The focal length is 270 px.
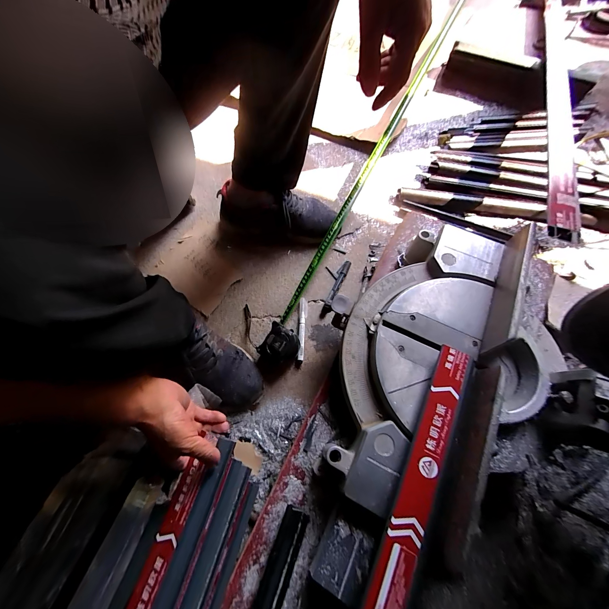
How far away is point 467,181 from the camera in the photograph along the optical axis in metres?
0.653

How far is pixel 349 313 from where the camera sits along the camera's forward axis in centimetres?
44.8

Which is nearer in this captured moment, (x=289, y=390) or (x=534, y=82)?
(x=289, y=390)

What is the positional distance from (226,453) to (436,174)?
73.8cm

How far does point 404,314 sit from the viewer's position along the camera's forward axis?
0.440 metres

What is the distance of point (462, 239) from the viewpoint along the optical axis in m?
0.500

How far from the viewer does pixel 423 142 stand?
733 millimetres

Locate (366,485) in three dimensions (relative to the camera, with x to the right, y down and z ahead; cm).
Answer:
(7.8, 22.7, 34.7)

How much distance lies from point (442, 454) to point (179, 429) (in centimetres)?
32.9

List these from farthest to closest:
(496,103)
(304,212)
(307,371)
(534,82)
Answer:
(496,103)
(534,82)
(304,212)
(307,371)

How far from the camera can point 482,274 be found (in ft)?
1.527

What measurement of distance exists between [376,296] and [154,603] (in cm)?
51.0

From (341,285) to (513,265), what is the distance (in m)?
0.293

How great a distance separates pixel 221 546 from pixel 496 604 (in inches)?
14.13

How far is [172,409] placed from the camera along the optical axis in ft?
1.152

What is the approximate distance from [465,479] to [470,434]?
5.1 cm

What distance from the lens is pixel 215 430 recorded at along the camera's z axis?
434 millimetres

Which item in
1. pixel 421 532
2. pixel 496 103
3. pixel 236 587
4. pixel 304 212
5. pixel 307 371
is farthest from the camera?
pixel 496 103

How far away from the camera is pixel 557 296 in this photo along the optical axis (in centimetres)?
53.2

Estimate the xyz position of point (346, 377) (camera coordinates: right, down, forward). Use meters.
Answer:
(0.064, 0.111, 0.422)

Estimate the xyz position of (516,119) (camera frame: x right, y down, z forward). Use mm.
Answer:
(532, -463, 684)

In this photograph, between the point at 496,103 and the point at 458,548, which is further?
the point at 496,103
